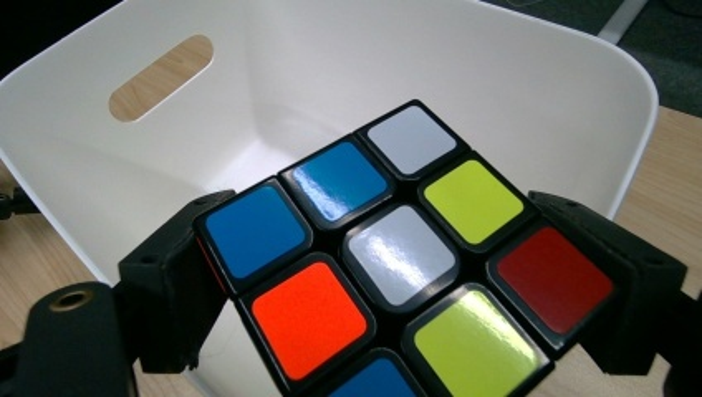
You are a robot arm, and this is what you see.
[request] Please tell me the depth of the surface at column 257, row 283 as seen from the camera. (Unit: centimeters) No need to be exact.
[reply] 7 cm
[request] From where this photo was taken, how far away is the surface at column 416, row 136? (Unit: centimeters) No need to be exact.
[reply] 8 cm
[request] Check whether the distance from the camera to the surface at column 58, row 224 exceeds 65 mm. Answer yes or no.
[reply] yes
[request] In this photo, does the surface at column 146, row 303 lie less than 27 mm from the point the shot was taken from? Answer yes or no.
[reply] no
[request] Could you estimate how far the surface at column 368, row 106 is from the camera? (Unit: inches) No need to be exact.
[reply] 10 in
